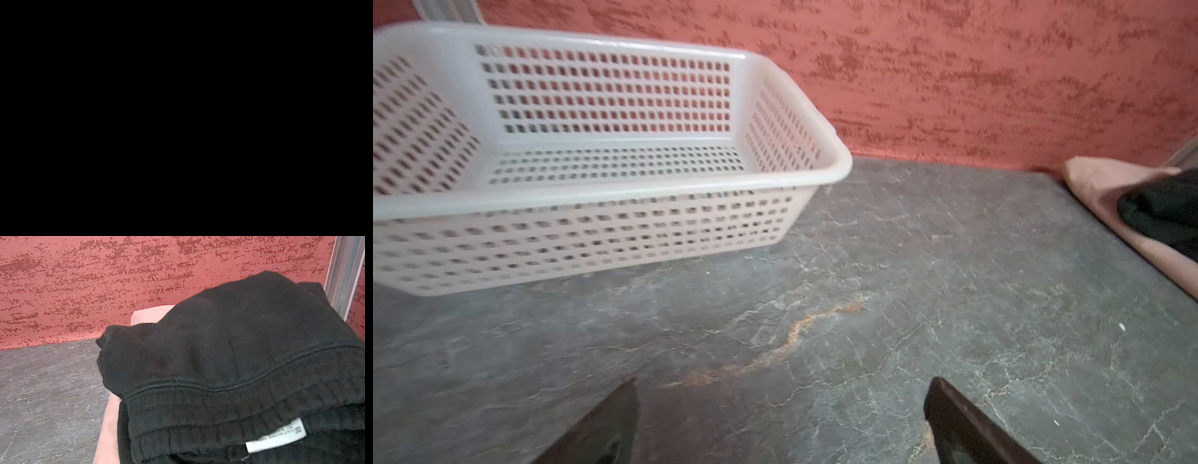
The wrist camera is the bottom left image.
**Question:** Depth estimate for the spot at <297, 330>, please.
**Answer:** 18.7 centimeters

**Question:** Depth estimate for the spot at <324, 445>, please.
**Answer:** 16.2 centimeters

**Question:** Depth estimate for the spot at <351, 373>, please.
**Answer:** 14.7 centimeters

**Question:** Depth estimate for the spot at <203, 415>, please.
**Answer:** 16.4 centimeters

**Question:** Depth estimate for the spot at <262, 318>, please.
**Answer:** 21.6 centimeters

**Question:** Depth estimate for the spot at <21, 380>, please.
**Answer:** 37.0 centimeters

